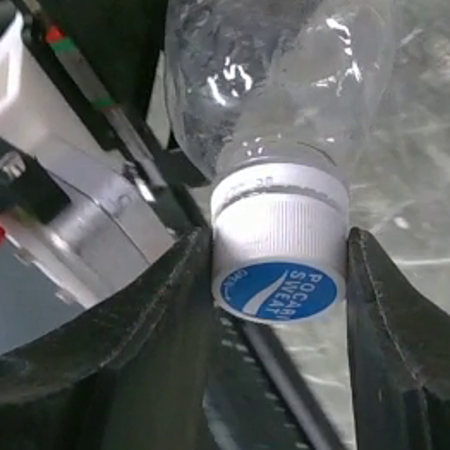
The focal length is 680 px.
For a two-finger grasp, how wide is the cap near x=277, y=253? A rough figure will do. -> 0.03 m
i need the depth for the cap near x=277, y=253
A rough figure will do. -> 0.13 m
